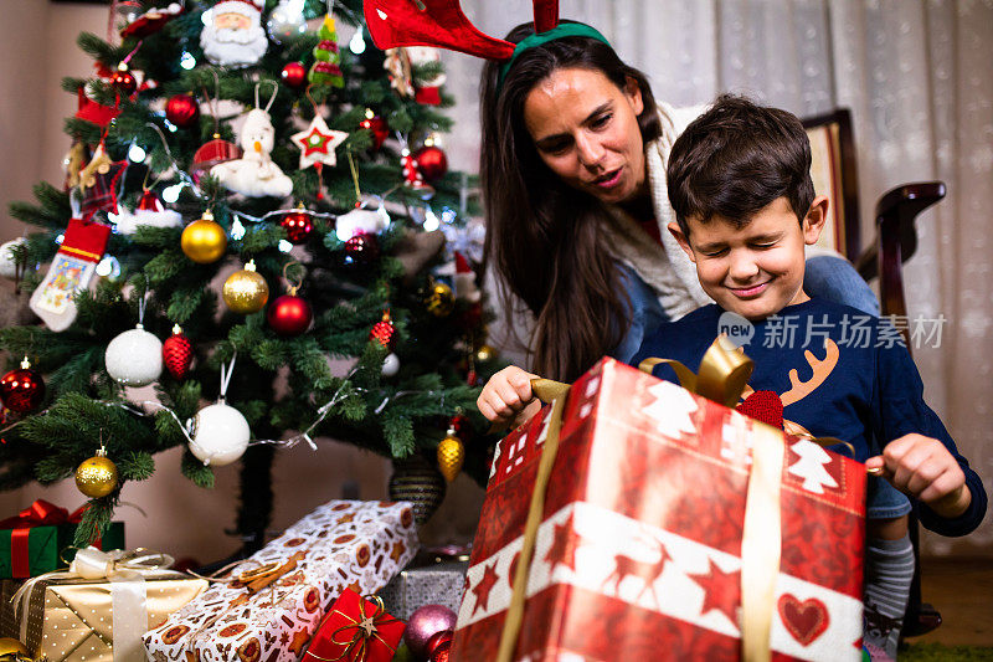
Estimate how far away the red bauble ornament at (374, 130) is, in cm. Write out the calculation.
Opposite edges: (366, 117), (383, 143)
Real size ≈ 6.5 cm
Size in the image = √((383 - 366)² + (143 - 117)²) = 31 px
Focal length ≈ 740 px
Distance = focal length × real size / size in the image = 740 × 6.5 / 31 = 155.2 cm
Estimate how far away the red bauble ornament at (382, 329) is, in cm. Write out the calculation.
Opposite edges: (390, 314), (370, 339)
Real size ≈ 5.8 cm
Size in the image = √((390 - 370)² + (339 - 314)²) = 32 px
Distance = focal length × real size / size in the image = 740 × 5.8 / 32 = 134.1 cm
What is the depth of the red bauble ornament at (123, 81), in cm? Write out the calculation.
Opposite edges: (115, 69), (132, 94)
Real size ≈ 5.7 cm
Size in the image = √((132 - 115)² + (94 - 69)²) = 30 px
Distance = focal length × real size / size in the image = 740 × 5.7 / 30 = 140.6 cm
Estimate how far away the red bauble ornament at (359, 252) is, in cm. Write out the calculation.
Opposite edges: (343, 250), (379, 250)
Real size ≈ 6.6 cm
Size in the image = 379 - 343 = 36 px
Distance = focal length × real size / size in the image = 740 × 6.6 / 36 = 135.7 cm
